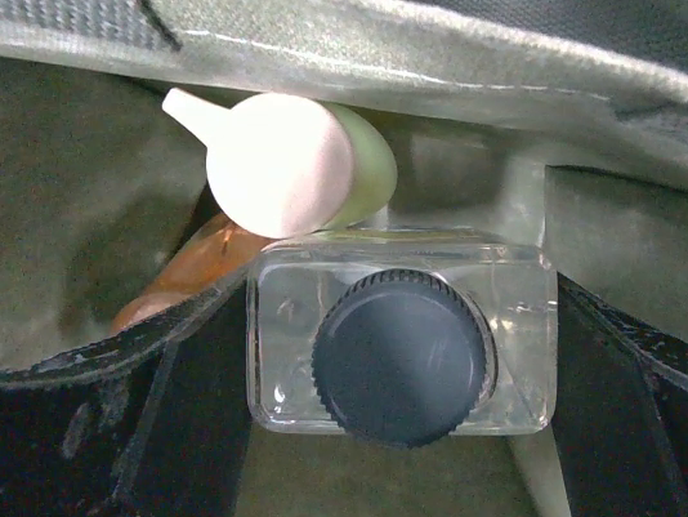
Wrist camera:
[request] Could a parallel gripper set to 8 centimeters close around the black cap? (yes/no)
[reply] Yes.
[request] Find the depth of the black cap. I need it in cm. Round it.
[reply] 9
